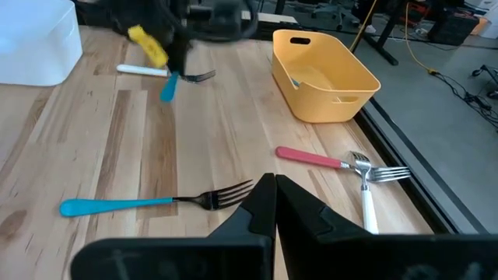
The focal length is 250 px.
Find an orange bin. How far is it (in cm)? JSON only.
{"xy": [322, 100], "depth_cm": 39.2}
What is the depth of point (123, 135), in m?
0.341
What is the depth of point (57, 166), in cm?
29.1
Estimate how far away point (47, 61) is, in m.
0.357
